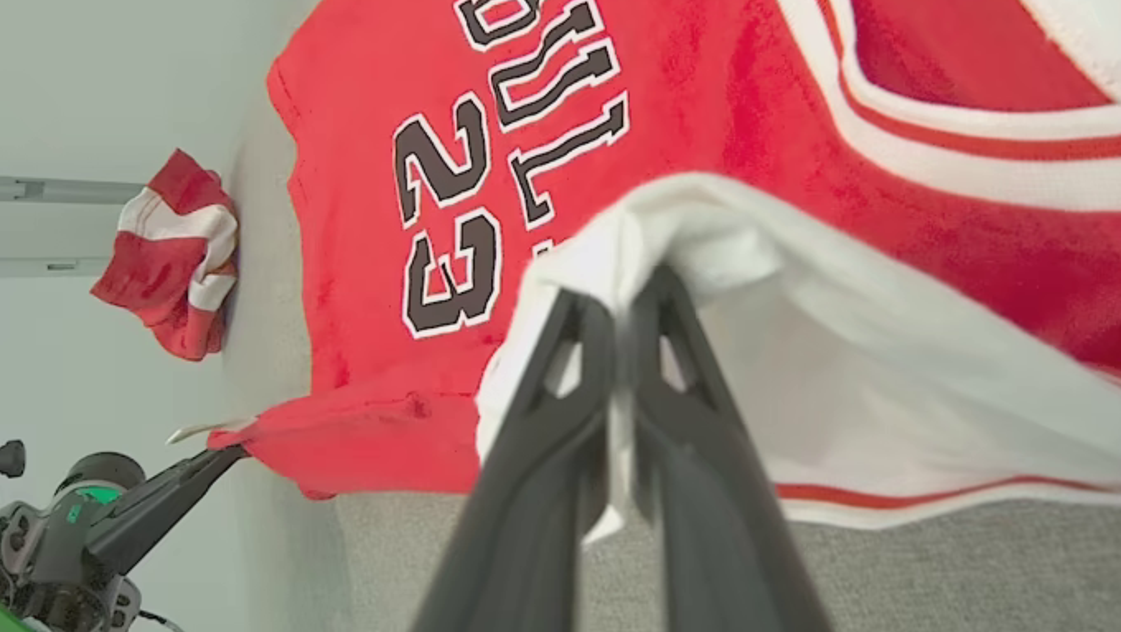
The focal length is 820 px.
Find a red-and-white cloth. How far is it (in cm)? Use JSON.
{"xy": [168, 278], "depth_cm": 59.0}
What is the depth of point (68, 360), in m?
1.08
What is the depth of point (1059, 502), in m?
0.15
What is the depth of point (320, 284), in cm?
43.8
